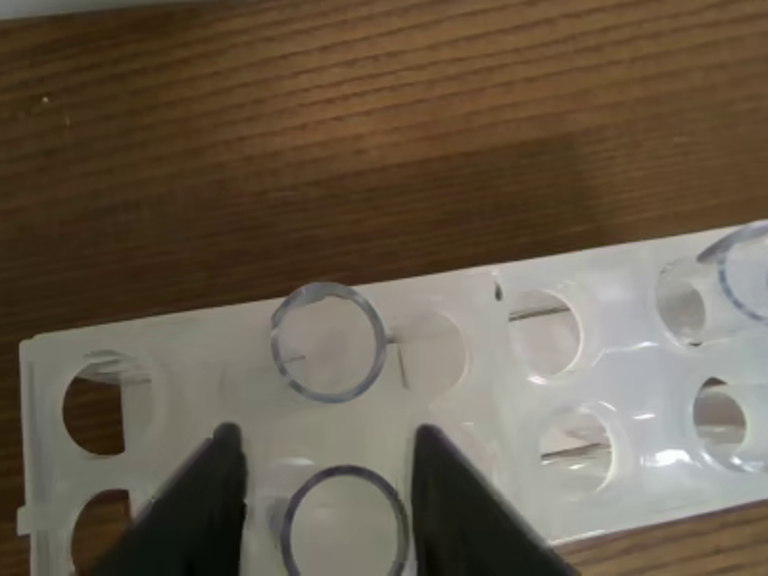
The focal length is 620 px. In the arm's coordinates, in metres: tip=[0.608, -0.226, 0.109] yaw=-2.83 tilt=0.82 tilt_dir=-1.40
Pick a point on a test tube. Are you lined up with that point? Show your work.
Test tube: pixel (761, 281)
Going straight down, the gripper lands at: (313, 459)
Error right in the image ≈ 0.097 m
Error up in the image ≈ 0.039 m
Image right, in the arm's axes = (cos(yaw), sin(yaw)) = (cos(-2.83), sin(-2.83)) = (-0.952, -0.307)
Image up, in the arm's axes = (-sin(yaw), cos(yaw)) = (0.307, -0.952)
Move = error right × image right + error up × image up = 0.097 × (-0.952, -0.307) + 0.039 × (0.307, -0.952) = (-0.080, -0.067) m
New position = tip + move = (0.608, -0.226) + (-0.080, -0.067) = (0.528, -0.293) m
Length of the move = √((-0.080)² + (-0.067)²) = 0.104 m
Lined up (within 0.02 m)? 0.104 ≥ 0.02, so no
